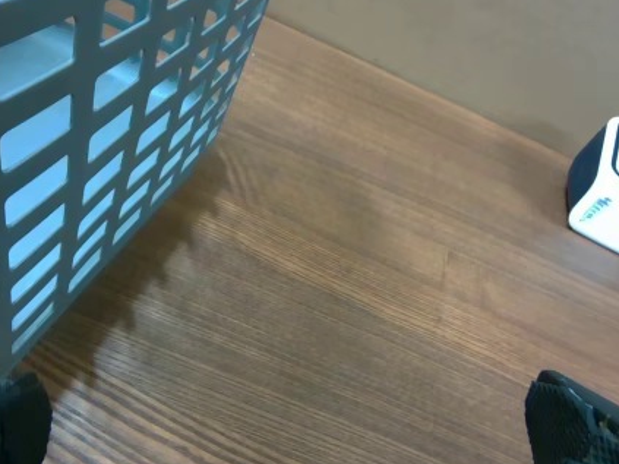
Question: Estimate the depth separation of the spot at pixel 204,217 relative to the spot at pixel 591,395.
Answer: Close to 26.8 centimetres.

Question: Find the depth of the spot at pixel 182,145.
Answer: Estimated at 26.8 centimetres.

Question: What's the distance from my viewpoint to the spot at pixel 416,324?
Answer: That's 35.0 centimetres.

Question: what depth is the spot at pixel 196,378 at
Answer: Somewhere near 26.9 centimetres.

